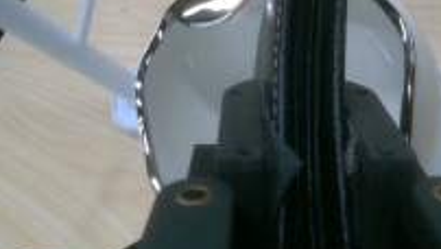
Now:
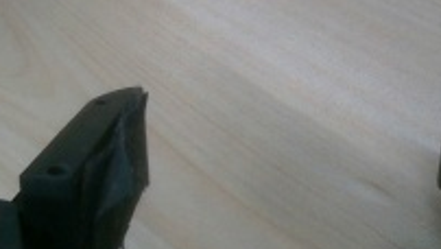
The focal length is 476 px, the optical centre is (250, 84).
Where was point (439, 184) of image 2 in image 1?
out of view
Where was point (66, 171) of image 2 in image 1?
on the gripper
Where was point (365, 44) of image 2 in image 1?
out of view
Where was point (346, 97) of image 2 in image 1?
out of view
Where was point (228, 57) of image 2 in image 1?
out of view
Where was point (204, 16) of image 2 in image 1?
out of view
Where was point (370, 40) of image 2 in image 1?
out of view
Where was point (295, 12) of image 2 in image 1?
out of view
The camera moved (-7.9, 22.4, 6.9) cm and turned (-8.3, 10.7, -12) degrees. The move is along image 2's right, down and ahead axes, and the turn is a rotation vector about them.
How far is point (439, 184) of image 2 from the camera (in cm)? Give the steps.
In image 1: out of view, so can't triangulate
Depth by eye: about 11.8 cm
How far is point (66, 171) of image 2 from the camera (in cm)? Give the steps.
In image 1: it moves with the camera, so can't triangulate
Depth by eye: about 6.6 cm
